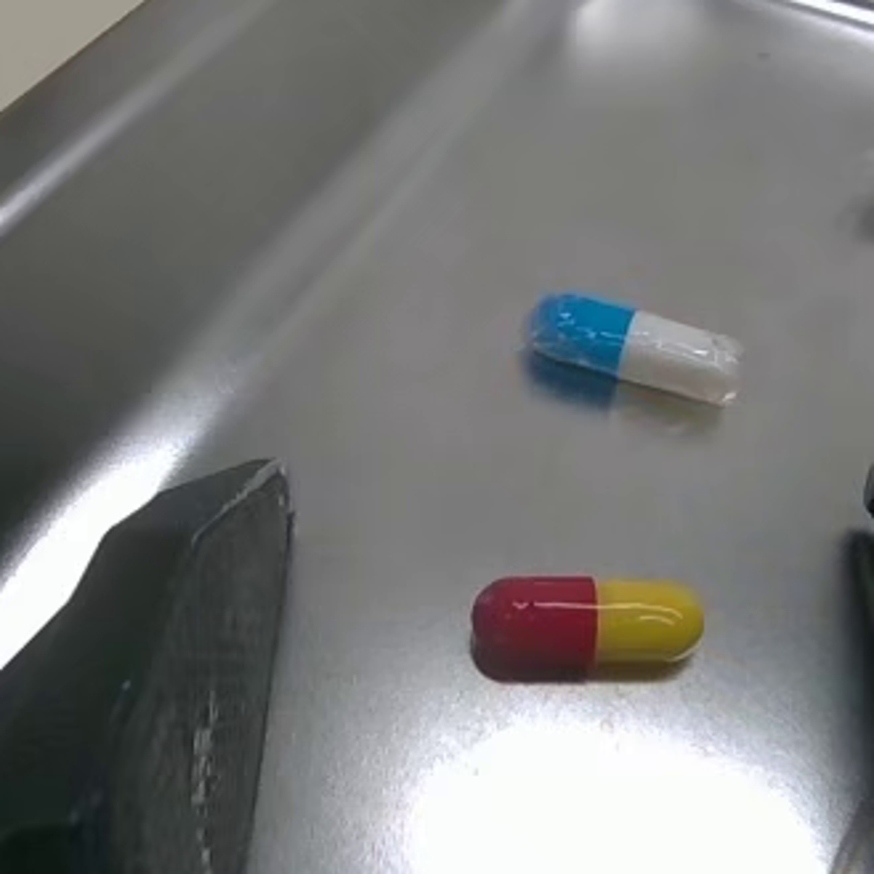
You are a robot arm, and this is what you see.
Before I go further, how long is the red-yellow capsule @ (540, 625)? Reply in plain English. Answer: Looks like 20mm.
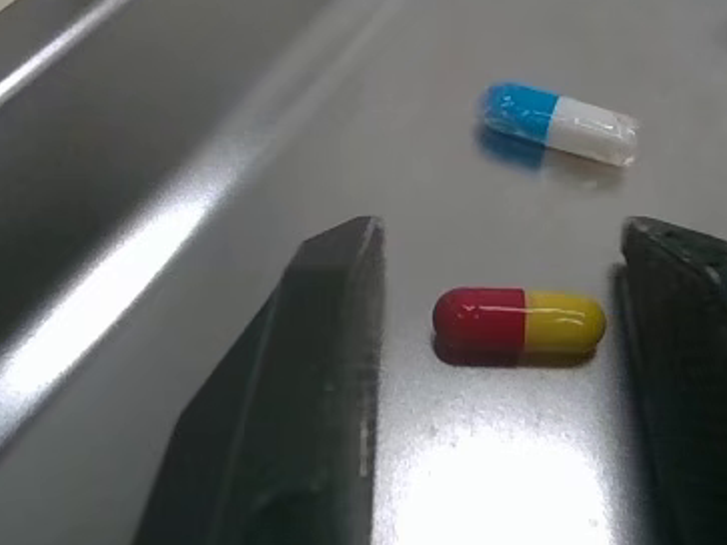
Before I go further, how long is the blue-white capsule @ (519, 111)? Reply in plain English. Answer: Looks like 23mm.
